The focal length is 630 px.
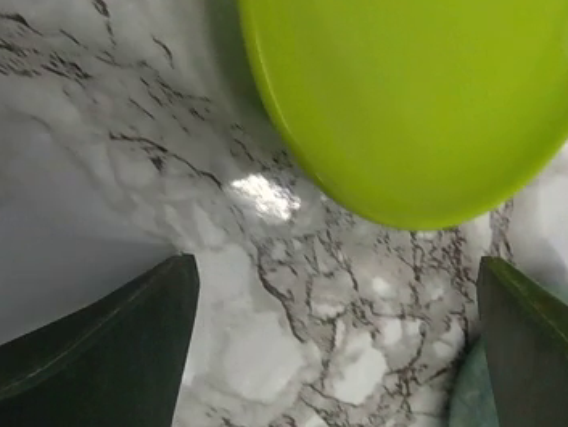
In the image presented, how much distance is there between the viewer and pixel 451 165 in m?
0.189

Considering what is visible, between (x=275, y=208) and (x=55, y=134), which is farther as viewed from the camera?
(x=275, y=208)

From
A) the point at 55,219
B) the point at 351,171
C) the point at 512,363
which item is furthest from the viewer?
the point at 351,171

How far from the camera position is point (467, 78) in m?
0.184

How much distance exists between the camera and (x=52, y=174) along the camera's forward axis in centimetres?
13.3

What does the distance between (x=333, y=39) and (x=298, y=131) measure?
0.084 ft

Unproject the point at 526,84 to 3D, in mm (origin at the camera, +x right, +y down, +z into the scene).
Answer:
(80, -42, 198)

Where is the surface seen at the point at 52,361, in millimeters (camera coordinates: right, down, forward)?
(-32, 21, 93)

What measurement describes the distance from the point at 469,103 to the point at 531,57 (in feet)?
0.100

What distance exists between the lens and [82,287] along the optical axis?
14.6 cm

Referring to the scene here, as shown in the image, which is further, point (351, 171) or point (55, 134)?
point (351, 171)

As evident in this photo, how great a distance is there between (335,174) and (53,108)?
65 millimetres

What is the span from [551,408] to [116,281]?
0.098 m

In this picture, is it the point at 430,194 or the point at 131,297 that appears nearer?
the point at 131,297

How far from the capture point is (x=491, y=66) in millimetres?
188

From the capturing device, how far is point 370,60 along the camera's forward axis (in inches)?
6.35

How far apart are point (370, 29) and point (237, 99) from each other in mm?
39

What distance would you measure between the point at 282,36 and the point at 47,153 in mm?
54

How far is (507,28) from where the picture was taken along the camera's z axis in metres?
0.186

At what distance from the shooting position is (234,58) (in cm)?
14.5

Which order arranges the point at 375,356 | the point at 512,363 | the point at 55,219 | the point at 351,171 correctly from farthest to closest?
1. the point at 375,356
2. the point at 351,171
3. the point at 55,219
4. the point at 512,363

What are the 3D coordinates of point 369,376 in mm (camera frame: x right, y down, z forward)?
(30, 56, 217)

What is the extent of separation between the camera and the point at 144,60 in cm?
13.4
